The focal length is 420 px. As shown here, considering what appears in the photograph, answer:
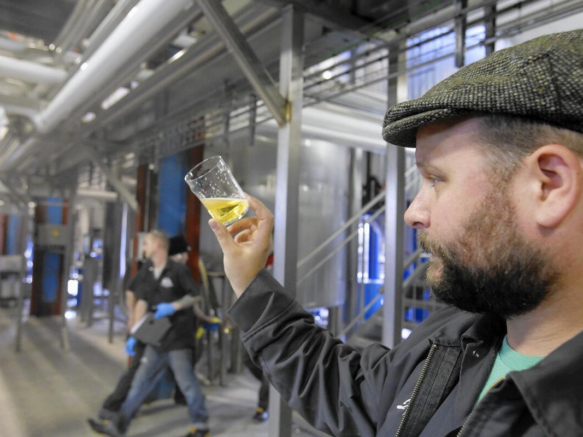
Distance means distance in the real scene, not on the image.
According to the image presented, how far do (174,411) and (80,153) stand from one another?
328cm

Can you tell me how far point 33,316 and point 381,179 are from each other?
21.3 ft

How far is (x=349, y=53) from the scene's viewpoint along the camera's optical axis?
2045 mm

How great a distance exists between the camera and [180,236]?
3.68 meters

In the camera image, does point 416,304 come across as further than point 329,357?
Yes

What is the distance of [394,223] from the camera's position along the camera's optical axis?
1787mm

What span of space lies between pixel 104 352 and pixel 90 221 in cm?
548

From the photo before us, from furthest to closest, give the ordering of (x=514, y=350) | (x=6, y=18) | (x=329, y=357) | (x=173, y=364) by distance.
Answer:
(x=173, y=364), (x=6, y=18), (x=329, y=357), (x=514, y=350)

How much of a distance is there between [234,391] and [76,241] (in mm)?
6955

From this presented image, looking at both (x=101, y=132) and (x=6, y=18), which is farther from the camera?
(x=101, y=132)

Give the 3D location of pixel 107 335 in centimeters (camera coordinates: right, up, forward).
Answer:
(-270, -171, 610)

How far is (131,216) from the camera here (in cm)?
686

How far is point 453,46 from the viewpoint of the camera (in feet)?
5.60

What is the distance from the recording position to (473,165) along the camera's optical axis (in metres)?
0.58

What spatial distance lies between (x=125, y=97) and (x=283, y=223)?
1800 millimetres

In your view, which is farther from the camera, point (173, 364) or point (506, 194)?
point (173, 364)

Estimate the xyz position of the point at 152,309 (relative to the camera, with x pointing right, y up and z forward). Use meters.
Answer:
(-1.10, -0.72, 3.31)

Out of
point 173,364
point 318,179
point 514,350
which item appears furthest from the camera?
point 318,179

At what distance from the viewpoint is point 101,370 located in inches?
178

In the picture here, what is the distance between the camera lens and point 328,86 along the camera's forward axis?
9.34 ft

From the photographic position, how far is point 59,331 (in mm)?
6361

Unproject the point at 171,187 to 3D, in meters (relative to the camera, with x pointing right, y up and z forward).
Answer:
(-1.26, 0.33, 4.40)

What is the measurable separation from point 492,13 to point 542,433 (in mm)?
1333
